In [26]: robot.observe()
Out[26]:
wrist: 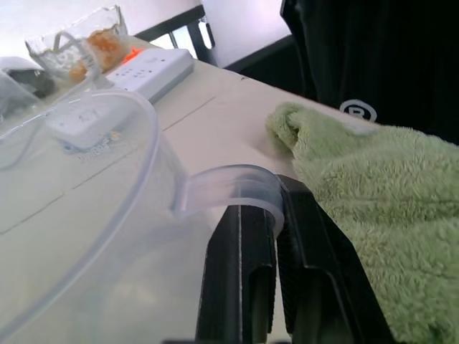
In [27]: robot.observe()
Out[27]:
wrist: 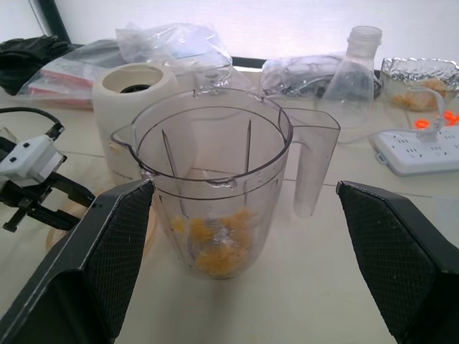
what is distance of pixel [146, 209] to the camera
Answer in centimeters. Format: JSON {"value_cm": 9.3}
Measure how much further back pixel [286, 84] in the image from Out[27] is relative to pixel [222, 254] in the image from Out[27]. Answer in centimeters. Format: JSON {"value_cm": 34.2}
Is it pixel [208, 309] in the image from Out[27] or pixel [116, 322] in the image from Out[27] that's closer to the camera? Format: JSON {"value": "pixel [116, 322] in the image from Out[27]"}
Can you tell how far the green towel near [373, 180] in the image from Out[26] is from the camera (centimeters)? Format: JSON {"value_cm": 12.9}
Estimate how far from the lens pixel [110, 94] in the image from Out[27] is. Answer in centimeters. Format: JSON {"value_cm": 34.8}
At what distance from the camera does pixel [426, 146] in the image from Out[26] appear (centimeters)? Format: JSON {"value_cm": 12.8}
